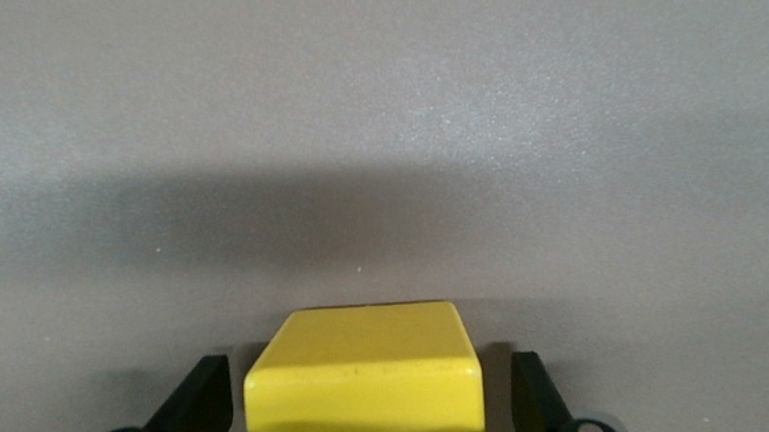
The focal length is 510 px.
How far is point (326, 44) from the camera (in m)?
0.148
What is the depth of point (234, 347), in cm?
14.9
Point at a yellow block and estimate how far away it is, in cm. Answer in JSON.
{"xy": [365, 408], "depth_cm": 10.7}
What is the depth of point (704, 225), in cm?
15.0
